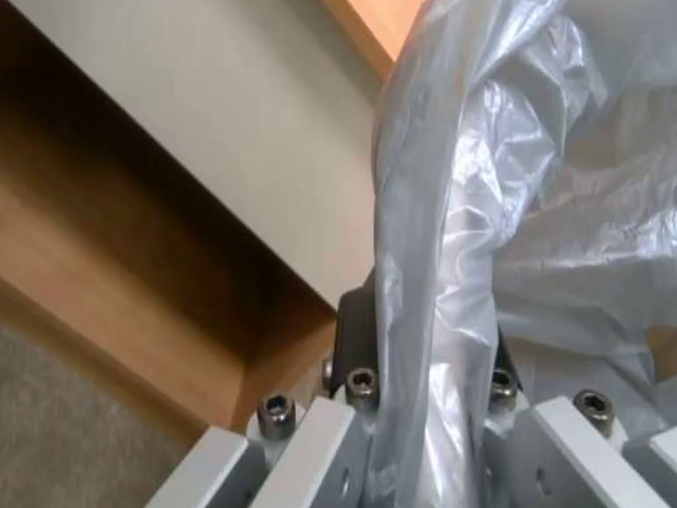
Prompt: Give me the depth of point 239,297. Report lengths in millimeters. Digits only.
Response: 616

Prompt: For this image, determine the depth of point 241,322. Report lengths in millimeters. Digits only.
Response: 597

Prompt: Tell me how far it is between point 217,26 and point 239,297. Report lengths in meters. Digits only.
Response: 0.375

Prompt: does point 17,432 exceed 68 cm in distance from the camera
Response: no

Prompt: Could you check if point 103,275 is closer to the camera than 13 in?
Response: no

